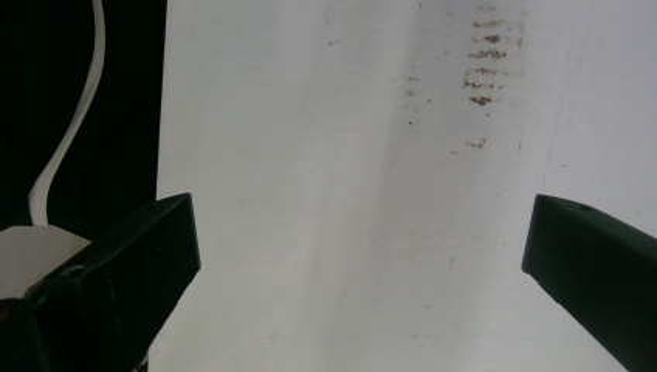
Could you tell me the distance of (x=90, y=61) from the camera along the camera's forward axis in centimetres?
24.9

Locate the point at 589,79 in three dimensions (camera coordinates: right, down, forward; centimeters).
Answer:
(19.8, -8.0, 25.3)

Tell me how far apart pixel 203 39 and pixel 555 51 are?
260 millimetres

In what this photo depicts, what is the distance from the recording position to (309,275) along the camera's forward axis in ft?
0.882

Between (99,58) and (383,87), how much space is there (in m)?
0.212

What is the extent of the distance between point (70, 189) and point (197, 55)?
147 mm

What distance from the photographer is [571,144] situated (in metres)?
0.260

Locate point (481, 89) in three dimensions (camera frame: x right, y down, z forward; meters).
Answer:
(0.115, -0.073, 0.252)

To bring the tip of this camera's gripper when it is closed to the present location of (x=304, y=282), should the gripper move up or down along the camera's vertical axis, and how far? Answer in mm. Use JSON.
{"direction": "down", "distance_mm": 71}

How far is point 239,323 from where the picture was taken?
273 mm

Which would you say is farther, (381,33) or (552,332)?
(552,332)

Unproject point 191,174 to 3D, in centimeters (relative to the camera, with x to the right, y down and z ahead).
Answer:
(-10.4, -0.9, 25.6)

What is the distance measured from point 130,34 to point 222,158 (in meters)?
0.111

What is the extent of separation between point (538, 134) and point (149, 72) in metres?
0.298

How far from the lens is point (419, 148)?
25.7 cm

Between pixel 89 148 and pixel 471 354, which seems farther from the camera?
pixel 471 354

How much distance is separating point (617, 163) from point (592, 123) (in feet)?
0.127

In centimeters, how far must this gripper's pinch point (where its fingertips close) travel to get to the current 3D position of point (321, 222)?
15.3

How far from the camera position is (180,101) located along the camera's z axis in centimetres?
24.8

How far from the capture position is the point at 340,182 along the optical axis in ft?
0.851

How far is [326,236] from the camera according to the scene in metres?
0.265

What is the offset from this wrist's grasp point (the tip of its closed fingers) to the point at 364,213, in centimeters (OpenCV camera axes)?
(2.0, 1.5, 15.1)

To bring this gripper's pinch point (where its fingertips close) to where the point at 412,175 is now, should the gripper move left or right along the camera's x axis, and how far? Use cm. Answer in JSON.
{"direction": "right", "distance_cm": 5.7}

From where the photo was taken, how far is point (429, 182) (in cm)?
26.1
